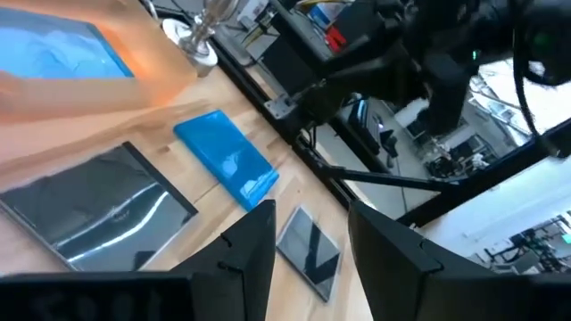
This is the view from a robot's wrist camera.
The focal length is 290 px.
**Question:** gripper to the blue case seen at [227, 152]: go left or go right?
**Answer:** left

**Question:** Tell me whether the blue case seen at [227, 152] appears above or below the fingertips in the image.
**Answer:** above

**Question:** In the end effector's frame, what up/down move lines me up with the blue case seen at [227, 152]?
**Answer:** 94mm down

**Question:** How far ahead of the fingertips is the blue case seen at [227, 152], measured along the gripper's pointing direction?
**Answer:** 362mm

